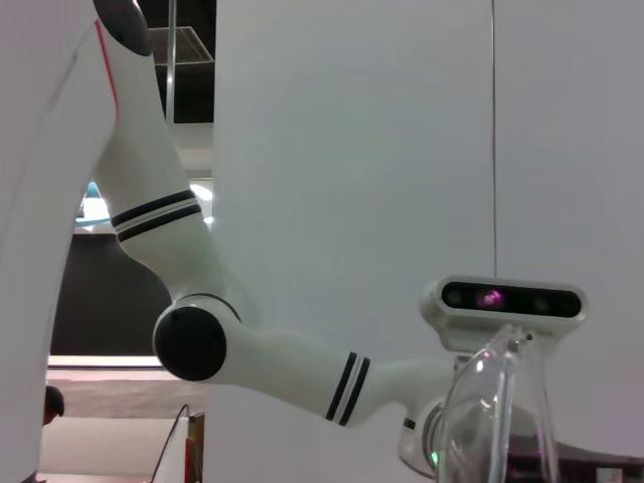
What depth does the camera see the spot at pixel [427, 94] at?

81.6cm

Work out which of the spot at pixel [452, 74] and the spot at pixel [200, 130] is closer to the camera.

the spot at pixel [452, 74]

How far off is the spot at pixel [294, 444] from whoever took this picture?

81.3cm

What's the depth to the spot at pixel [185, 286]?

49.8cm

